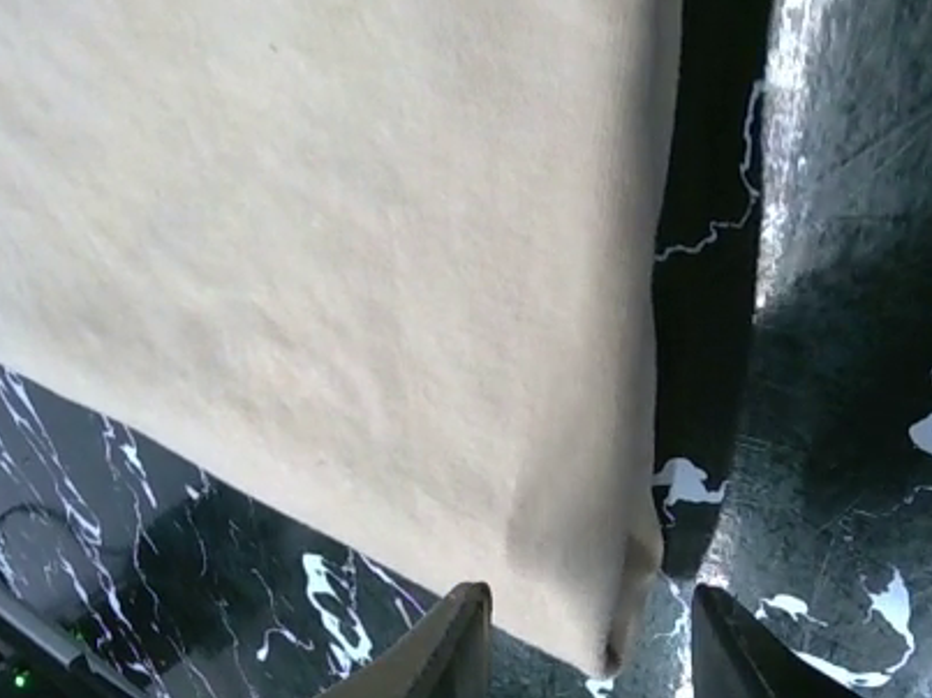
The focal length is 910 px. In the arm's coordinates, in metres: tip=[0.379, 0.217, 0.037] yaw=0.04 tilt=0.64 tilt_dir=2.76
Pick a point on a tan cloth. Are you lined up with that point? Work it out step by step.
Tan cloth: pixel (294, 192)
Going straight down, the gripper lands at: (614, 573)
Error right in the picture ≈ -0.068 m
Error up in the picture ≈ 0.052 m
Picture right, in the arm's axes = (cos(yaw), sin(yaw)) = (cos(0.04), sin(0.04)) = (0.999, 0.040)
Picture up, in the arm's axes = (-sin(yaw), cos(yaw)) = (-0.040, 0.999)
Move = error right × picture right + error up × picture up = -0.068 × (0.999, 0.040) + 0.052 × (-0.040, 0.999) = (-0.070, 0.049) m
Target = tip + move = (0.379, 0.217) + (-0.070, 0.049) = (0.309, 0.266) m
Distance to move = √((-0.070)² + 0.049²) = 0.085 m
Lined up (within 0.02 m)? 0.085 ≥ 0.02, so no
